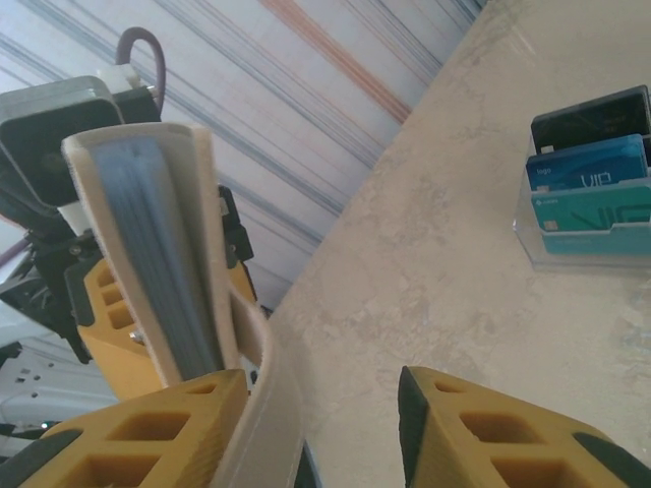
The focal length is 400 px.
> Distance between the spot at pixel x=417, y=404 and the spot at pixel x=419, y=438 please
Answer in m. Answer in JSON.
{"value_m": 0.007}
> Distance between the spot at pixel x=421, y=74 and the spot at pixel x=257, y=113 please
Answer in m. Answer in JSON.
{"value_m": 0.323}
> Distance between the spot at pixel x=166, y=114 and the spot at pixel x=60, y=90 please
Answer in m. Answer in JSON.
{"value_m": 0.546}
